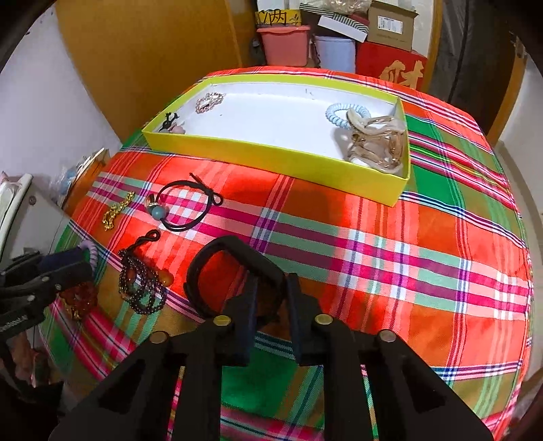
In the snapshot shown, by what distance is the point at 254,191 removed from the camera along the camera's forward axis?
0.167 metres

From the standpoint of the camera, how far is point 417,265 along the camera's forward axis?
119 millimetres

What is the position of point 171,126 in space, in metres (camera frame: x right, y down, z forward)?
(-0.122, -0.125, 0.215)

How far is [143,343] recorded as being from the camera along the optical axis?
6.0 centimetres

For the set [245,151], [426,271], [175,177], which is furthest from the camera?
[175,177]

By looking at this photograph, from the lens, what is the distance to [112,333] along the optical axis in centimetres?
11.8

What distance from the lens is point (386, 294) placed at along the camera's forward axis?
0.114 meters

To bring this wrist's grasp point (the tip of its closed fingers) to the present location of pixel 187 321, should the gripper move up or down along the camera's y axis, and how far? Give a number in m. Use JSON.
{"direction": "down", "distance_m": 0.026}

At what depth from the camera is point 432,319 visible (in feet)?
0.324

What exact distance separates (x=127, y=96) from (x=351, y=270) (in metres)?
1.070

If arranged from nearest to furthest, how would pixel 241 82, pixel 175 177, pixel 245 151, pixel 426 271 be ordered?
pixel 426 271, pixel 245 151, pixel 175 177, pixel 241 82

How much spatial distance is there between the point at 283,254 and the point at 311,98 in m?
0.213

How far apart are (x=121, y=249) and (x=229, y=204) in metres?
0.103

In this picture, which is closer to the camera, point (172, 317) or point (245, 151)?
point (172, 317)

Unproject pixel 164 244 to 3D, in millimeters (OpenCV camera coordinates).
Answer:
(-86, 14, 154)

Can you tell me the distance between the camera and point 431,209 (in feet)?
0.453

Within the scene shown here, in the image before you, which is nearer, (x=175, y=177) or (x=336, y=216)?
(x=336, y=216)

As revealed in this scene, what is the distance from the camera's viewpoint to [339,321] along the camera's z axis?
3.00 inches

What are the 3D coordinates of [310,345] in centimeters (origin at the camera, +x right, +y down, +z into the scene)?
(1.5, 4.4, 6.8)

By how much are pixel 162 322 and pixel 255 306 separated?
82 mm

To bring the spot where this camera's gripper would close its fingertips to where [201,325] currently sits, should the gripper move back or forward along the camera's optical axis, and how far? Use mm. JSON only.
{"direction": "back", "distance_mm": 54}

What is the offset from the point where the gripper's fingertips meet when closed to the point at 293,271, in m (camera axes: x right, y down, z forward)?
(0.014, -0.008, 0.002)

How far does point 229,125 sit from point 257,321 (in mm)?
207

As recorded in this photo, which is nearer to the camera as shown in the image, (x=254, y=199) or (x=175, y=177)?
(x=254, y=199)

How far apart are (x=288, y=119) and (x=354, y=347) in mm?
224

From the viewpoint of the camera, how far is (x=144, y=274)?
0.433ft

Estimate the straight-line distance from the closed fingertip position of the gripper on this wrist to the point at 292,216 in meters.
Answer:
0.052
